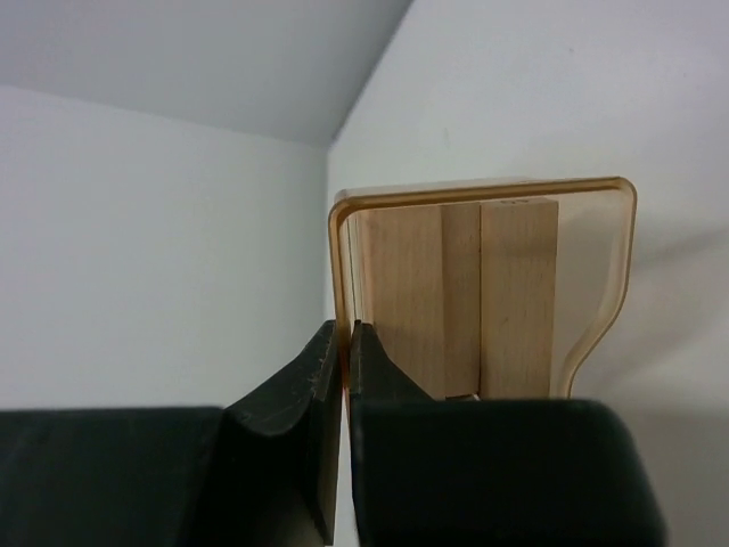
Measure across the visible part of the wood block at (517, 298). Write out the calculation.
Physical size ≈ 2.5 cm
Edge pixels: (481, 298), (554, 298)
Size in the image = 554 - 481 = 73 px
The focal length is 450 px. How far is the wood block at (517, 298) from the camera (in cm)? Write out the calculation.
Depth = focal length * physical size / size in the image = 450 * 2.5 / 73 = 15.4 cm
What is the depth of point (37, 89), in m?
0.637
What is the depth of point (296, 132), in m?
0.748
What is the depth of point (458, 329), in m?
0.147
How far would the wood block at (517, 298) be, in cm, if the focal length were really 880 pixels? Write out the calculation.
Depth = focal length * physical size / size in the image = 880 * 2.5 / 73 = 30.1 cm
